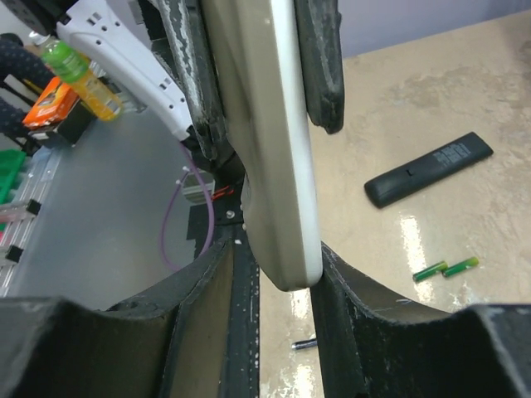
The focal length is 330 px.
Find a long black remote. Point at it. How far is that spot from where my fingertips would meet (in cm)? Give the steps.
Where the fingertips would meet: pixel (269, 243), depth ~ 14.9 cm
Long black remote: pixel (413, 176), depth ~ 46.9 cm
Ahead = object depth - fingertip depth = 46.9 - 14.9 = 32.0 cm
Right of the fingertips ~ 20.6 cm
Down from the fingertips ~ -5.8 cm
Straight-line distance = sqrt(ahead**2 + right**2 + down**2) = sqrt(32.0**2 + 20.6**2 + (-5.8)**2) = 38.5 cm
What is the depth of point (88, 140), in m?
0.783
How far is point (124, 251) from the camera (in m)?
0.579
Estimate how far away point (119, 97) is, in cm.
82.0
